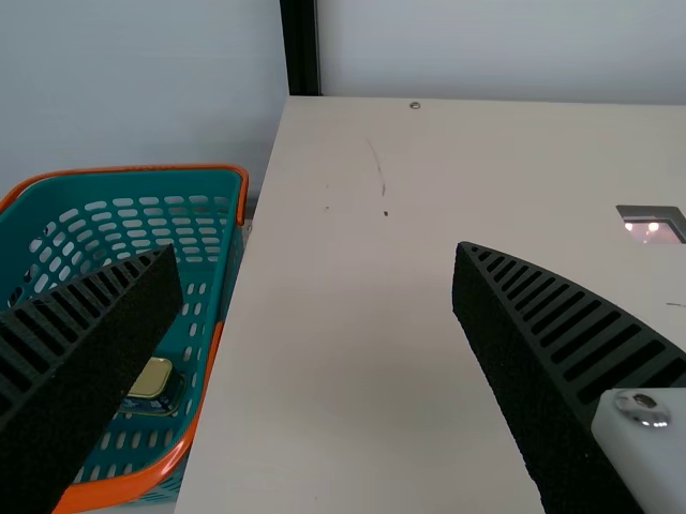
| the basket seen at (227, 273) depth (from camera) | 15.6 in. |
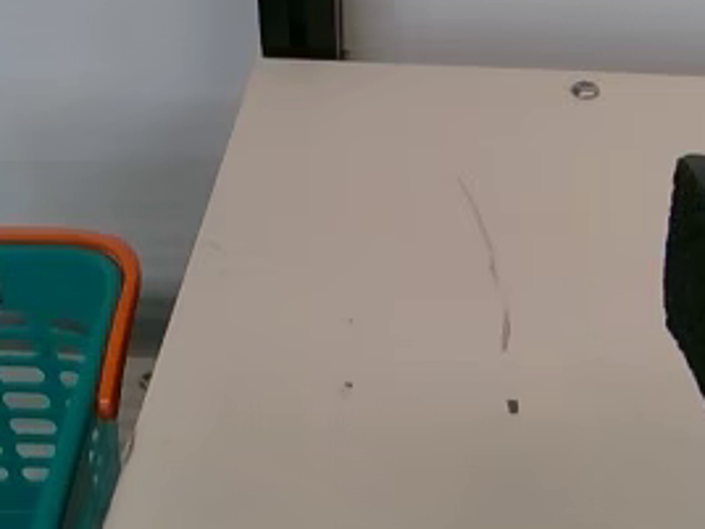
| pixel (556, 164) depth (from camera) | 18.1 in. |
